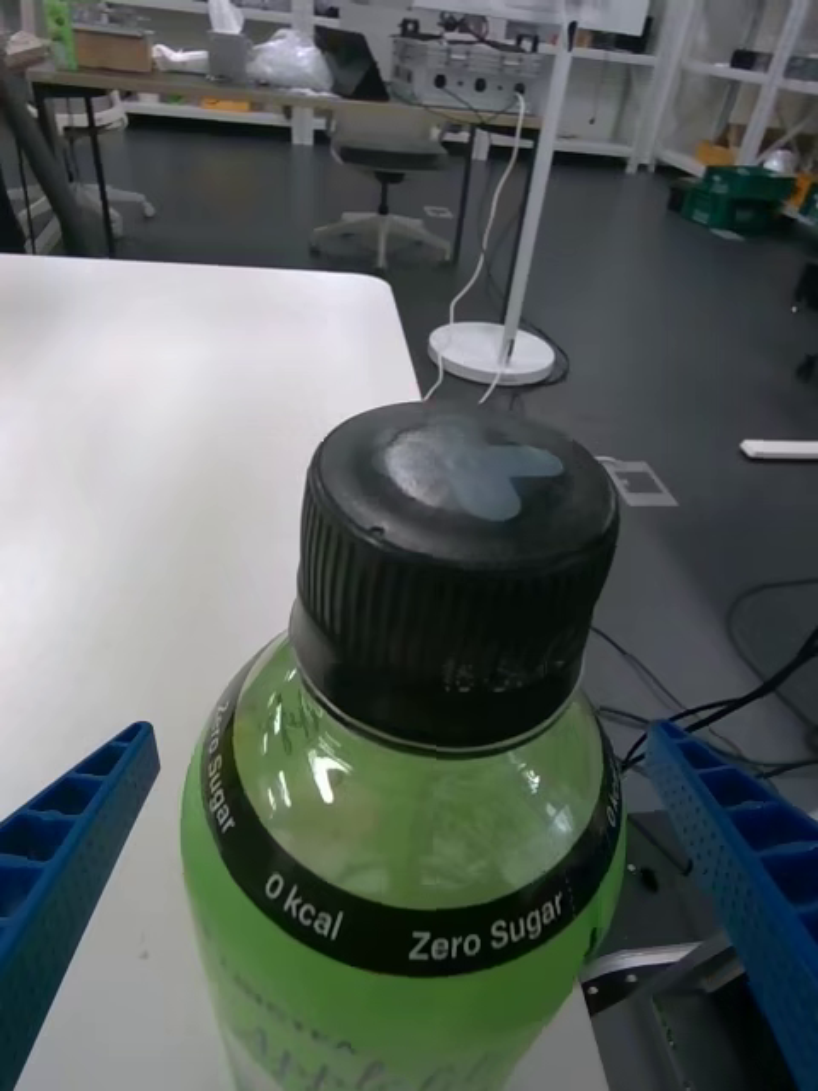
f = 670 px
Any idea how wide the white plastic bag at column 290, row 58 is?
9.4 inches
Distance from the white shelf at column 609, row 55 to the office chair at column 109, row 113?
142.8 inches
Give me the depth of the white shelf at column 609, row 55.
186.0 inches
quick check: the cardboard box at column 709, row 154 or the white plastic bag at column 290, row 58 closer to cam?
the white plastic bag
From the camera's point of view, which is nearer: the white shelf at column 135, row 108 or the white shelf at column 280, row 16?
the white shelf at column 280, row 16
